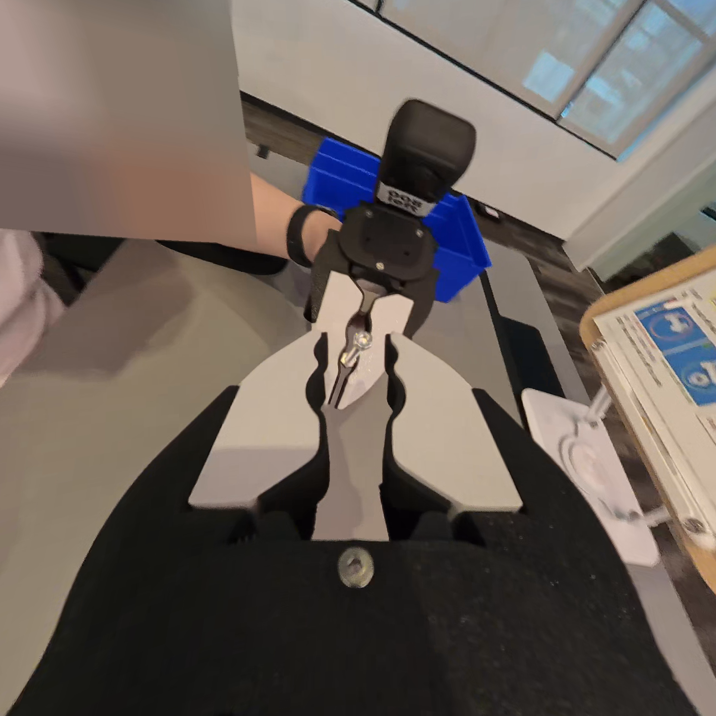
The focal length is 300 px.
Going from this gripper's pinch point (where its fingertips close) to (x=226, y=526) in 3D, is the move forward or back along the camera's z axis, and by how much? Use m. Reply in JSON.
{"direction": "back", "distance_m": 0.085}

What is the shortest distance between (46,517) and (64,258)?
1.357 ft

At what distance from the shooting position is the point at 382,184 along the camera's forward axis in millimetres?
191

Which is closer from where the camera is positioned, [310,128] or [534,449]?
[534,449]

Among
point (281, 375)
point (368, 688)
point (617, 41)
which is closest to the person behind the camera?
point (368, 688)

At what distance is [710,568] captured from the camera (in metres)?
0.248

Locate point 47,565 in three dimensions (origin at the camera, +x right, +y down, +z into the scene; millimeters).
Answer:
(-216, 145, 209)

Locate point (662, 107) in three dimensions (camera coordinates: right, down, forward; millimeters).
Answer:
(2319, -1910, 2288)

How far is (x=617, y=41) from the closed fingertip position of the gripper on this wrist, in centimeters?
333.4

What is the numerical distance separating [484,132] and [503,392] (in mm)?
2806

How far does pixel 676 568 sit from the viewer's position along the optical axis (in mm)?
1331

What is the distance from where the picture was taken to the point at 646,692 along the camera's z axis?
3.9 centimetres

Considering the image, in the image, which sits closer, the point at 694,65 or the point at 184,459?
the point at 184,459

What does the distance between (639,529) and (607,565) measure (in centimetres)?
52.8

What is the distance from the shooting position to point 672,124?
2322 mm

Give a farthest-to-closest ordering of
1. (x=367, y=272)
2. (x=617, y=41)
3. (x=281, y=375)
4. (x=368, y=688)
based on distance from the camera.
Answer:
(x=617, y=41), (x=367, y=272), (x=281, y=375), (x=368, y=688)

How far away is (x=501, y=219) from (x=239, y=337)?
3116 mm

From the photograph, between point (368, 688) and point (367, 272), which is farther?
point (367, 272)

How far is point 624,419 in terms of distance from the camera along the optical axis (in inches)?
12.88

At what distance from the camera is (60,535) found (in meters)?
0.219

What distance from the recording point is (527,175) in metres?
2.641

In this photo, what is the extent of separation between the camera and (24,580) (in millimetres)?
202

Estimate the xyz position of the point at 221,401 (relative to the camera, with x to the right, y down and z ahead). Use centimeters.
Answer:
(-4.0, 1.3, 8.7)

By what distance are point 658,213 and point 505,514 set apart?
3.787 metres

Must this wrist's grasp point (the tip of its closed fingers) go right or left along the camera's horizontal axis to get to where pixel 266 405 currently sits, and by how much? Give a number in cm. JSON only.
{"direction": "left", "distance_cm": 2.5}

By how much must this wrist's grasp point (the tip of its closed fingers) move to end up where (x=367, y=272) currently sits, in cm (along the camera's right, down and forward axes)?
(0.7, -5.3, 7.8)

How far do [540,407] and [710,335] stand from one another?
20.9 cm
